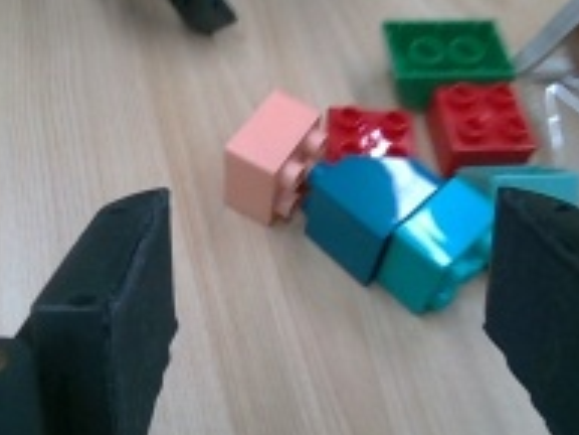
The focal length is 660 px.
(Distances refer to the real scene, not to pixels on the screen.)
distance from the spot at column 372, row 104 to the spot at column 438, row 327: 9.7 cm
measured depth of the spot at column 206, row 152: 24.6 cm
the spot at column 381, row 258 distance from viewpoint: 20.9 cm
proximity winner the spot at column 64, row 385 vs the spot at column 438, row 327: The spot at column 64, row 385
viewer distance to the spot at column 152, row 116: 25.4 cm
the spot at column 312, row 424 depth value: 19.7 cm
